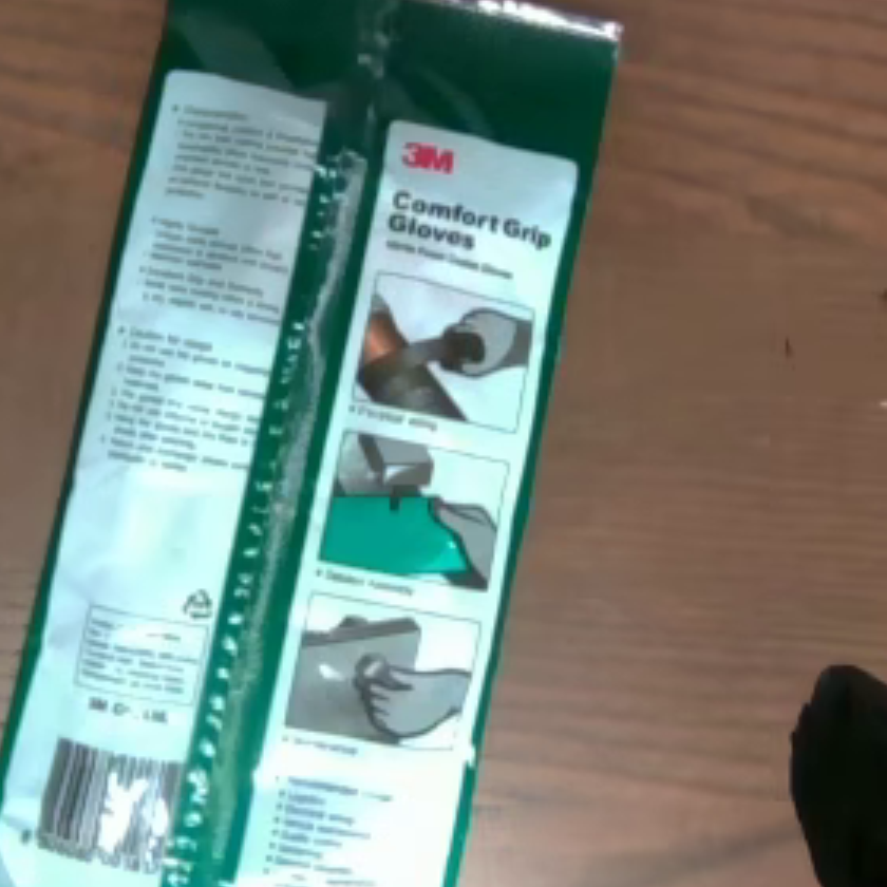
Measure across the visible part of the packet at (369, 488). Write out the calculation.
Real size ≈ 14.0 cm
Opposite edges: (77, 431), (527, 519)
Size in the image = √((527 - 77)² + (519 - 431)²) = 459 px
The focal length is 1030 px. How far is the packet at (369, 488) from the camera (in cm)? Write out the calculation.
Depth = focal length · real size / size in the image = 1030 · 14.0 / 459 = 31.4 cm
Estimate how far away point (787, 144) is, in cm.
33.9
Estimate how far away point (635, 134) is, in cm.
33.4
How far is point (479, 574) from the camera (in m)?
0.32
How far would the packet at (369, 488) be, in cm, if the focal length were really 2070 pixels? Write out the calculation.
Depth = focal length · real size / size in the image = 2070 · 14.0 / 459 = 63.1 cm
